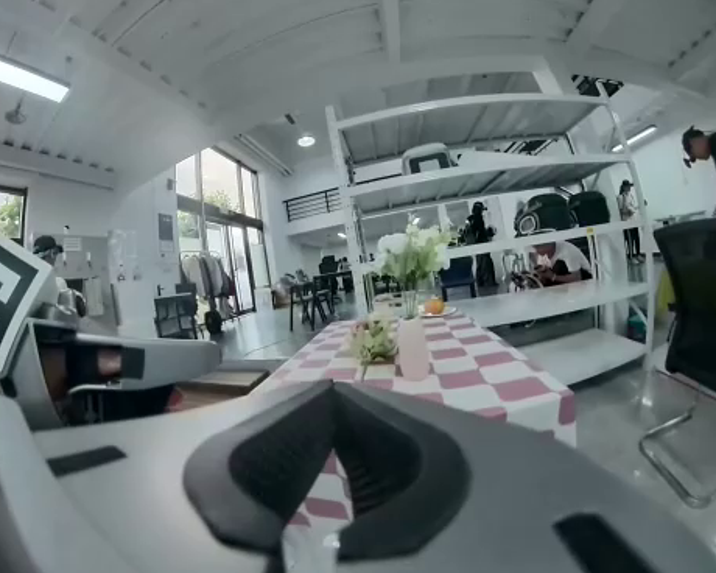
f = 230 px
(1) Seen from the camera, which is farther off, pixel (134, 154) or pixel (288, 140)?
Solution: Pixel (288, 140) lies farther out.
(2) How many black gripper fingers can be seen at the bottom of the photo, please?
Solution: There are two black gripper fingers.
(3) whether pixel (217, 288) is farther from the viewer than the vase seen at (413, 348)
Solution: yes
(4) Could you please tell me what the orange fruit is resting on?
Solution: A white plate
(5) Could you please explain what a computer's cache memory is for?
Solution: Cache memory keeps frequently used data close to the processor so it can be reached more quickly.
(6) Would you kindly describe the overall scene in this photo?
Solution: The photo shows a bright, white-walled indoor workspace with tall windows, seen from just behind a dark gripper. In front is a table with a checkered cloth holding flowers and a few other items, with a large metal shelving unit beside it. Several people, chairs and a rack of clothes can be seen further back.
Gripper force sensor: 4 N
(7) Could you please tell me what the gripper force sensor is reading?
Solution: The gripper force sensor is reading 4 N.
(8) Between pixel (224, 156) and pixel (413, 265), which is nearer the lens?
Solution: It looks like pixel (413, 265) is nearer.
